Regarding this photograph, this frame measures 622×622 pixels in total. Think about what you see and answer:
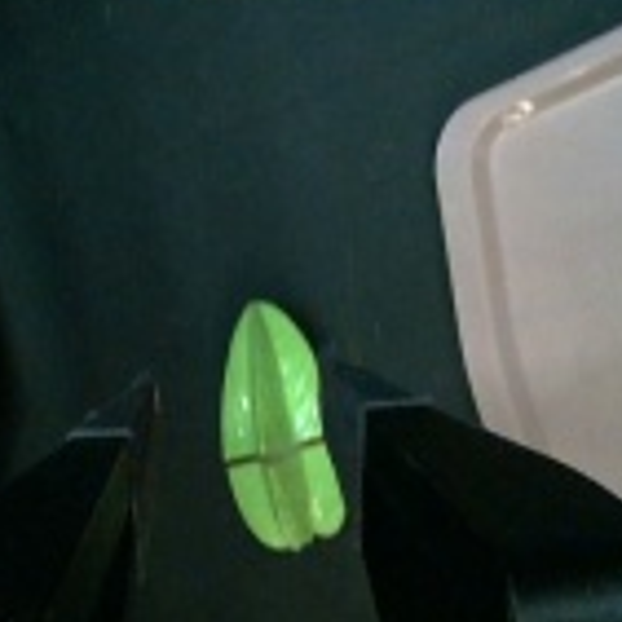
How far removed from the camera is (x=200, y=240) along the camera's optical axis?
0.329 metres

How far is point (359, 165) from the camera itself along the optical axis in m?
0.297

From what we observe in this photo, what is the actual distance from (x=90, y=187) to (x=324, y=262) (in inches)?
4.99

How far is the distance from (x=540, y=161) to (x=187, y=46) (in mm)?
156

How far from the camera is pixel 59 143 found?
34.5 centimetres

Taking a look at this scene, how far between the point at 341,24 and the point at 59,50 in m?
0.148

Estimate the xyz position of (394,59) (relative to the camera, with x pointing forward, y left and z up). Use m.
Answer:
(0.284, -0.033, 0.076)

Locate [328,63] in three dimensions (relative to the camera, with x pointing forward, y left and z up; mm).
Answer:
(293, -7, 78)

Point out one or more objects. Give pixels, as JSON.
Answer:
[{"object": "small stubby yellow-green starfruit", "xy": [280, 430]}]

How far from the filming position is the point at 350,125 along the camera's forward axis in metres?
0.295

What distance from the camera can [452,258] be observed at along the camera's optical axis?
0.953 ft

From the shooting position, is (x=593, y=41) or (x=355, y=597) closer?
(x=593, y=41)

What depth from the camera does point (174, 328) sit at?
34.2 cm

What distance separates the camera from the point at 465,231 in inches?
11.31

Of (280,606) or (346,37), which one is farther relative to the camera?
(280,606)

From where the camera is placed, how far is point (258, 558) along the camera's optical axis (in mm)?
348

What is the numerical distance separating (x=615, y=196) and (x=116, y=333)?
0.233 m
